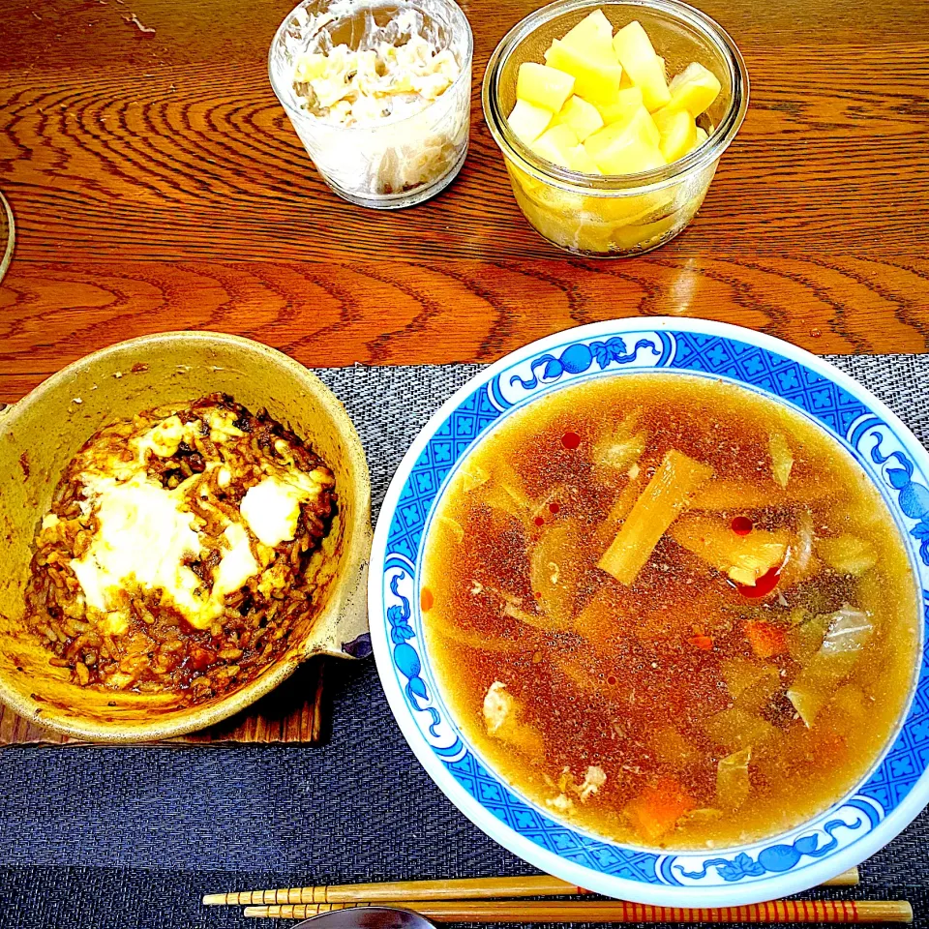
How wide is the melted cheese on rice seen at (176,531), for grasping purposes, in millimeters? 69mm
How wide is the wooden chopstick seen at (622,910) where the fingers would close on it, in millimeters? 7mm
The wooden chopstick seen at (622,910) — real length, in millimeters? 220mm
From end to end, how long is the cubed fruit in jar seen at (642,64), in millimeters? 32mm
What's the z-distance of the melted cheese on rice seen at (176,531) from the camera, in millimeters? 458mm
